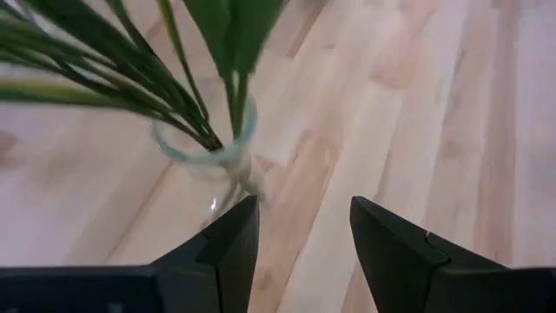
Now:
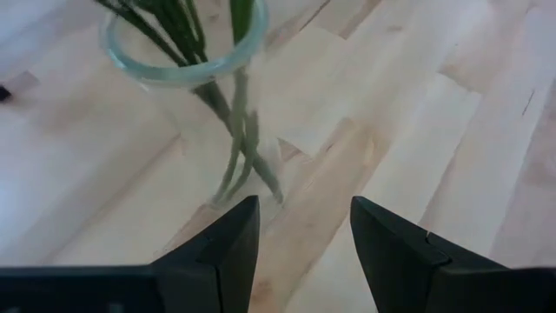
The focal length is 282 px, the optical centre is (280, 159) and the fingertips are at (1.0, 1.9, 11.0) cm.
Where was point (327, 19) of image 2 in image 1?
[276, 46]
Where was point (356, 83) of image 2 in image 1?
[308, 99]
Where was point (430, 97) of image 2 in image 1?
[366, 102]
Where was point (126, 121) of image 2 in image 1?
[117, 162]
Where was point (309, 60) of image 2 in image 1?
[267, 84]
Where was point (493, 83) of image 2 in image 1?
[411, 82]
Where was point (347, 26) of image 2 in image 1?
[292, 47]
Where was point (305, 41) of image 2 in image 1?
[260, 67]
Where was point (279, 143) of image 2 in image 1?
[257, 159]
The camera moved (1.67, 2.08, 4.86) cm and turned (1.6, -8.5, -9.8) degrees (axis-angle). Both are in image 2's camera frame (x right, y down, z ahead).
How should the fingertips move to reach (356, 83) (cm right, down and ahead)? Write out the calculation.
In image 1: (308, 99)
Lens distortion: small
With the camera's turn undone = (308, 99) rotated by (-1.6, 8.5, 9.8) degrees = (360, 115)
Parallax in y = 115 - 83 = 32 px
Pixels from centre = 115 - 159 = -44 px
Depth = (focal length · move down - pixels from centre · move ahead) / parallax = (282 · 2.08 - (-44) · 4.86) / 32 = (586.56 - (-213.84)) / 32 = 800.4 / 32 = 25.0 cm
Right of the camera = (x - centre x) · depth / focal length = (356 - 280) · 25.0 / 282 = 6.7 cm
Down from the camera = (y - centre y) · depth / focal length = (83 - 159) · 25.0 / 282 = -6.7 cm
From the fingertips = (right, down, depth) - fingertips = (6.7, -6.7, 25.0) - (1.0, 1.9, 11.0) = (5.7, -8.6, 14.0) cm
Between the fingers? no
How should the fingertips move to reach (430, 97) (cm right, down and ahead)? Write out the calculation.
In image 1: (366, 102)
Lens distortion: small
With the camera's turn undone = (366, 102) rotated by (-1.6, 8.5, 9.8) degrees = (422, 127)
Parallax in y = 127 - 97 = 30 px
Pixels from centre = 127 - 159 = -32 px
Depth = (focal length · move down - pixels from centre · move ahead) / parallax = (282 · 2.08 - (-32) · 4.86) / 30 = (586.56 - (-155.52)) / 30 = 742.08 / 30 = 24.7 cm
Right of the camera = (x - centre x) · depth / focal length = (430 - 280) · 24.7 / 282 = 13.1 cm
Down from the camera = (y - centre y) · depth / focal length = (97 - 159) · 24.7 / 282 = -5.4 cm
From the fingertips = (right, down, depth) - fingertips = (13.1, -5.4, 24.7) - (1.0, 1.9, 11.0) = (12.1, -7.3, 13.7) cm
Between the fingers? no
